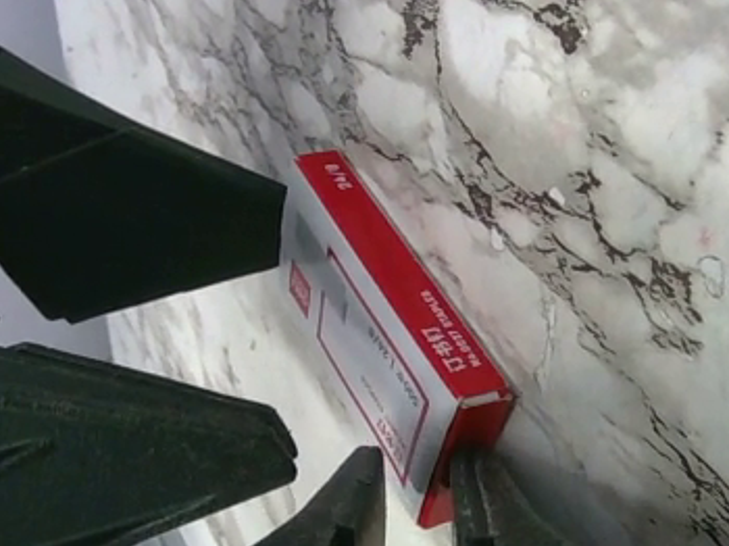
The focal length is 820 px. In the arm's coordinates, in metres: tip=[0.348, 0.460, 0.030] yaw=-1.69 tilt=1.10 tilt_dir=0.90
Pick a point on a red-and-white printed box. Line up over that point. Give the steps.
Red-and-white printed box: at (428, 392)
Going straight down, the gripper lands at: (420, 460)
Error right in the picture ≈ 0.001 m
Error up in the picture ≈ 0.014 m
Picture right, in the arm's axes = (cos(yaw), sin(yaw)) = (cos(-1.69), sin(-1.69)) = (-0.119, -0.993)
Picture up, in the arm's axes = (-sin(yaw), cos(yaw)) = (0.993, -0.119)
Move = error right · picture right + error up · picture up = 0.001 · (-0.119, -0.993) + 0.014 · (0.993, -0.119) = (0.014, -0.003) m
Goal = tip + move = (0.348, 0.460) + (0.014, -0.003) = (0.362, 0.457) m
Length of the move = √(0.014² + (-0.003)²) = 0.014 m
Lined up to begin with (within 0.02 m)? 0.014 < 0.02, so yes
